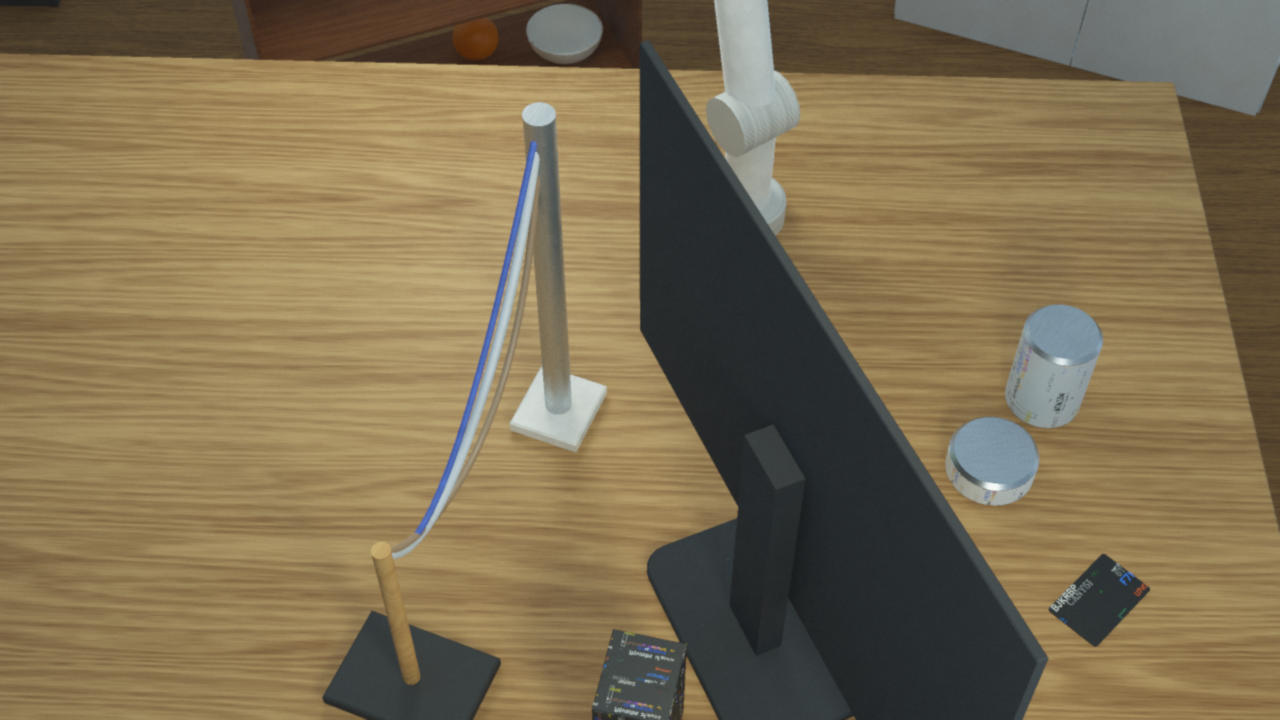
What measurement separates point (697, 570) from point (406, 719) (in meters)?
0.295

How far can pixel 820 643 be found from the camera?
53.11 inches

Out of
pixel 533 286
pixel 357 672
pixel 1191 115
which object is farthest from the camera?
pixel 1191 115

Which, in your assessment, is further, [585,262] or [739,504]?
[585,262]

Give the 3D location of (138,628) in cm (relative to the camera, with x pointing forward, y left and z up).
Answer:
(147.9, 45.3, -24.3)

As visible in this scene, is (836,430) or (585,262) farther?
(585,262)

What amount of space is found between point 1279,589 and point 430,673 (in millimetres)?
776

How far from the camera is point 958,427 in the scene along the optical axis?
1576 mm

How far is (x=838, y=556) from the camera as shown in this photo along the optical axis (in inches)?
48.58

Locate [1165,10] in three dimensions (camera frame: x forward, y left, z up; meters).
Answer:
(3.034, -0.973, 0.647)

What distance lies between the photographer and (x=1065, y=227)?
1.775m

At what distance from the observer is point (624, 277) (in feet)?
5.683

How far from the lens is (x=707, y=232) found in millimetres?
1279

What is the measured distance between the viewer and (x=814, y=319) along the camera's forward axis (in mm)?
1120

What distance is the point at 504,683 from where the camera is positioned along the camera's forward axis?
56.94 inches

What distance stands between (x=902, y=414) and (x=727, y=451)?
0.896 feet

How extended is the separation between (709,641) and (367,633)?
305 mm

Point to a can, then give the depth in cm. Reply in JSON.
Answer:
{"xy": [992, 461], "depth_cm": 154.7}
